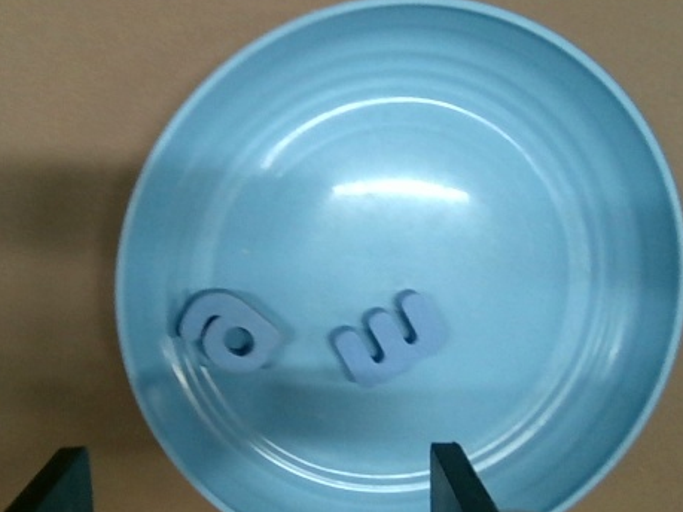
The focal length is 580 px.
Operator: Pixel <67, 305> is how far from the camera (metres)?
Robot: 0.203 m
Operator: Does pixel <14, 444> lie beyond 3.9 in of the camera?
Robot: Yes
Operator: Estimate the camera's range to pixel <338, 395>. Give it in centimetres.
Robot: 21.7 cm
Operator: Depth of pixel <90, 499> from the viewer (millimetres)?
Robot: 146 mm
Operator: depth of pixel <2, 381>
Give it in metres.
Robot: 0.202 m
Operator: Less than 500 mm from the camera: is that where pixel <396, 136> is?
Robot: Yes
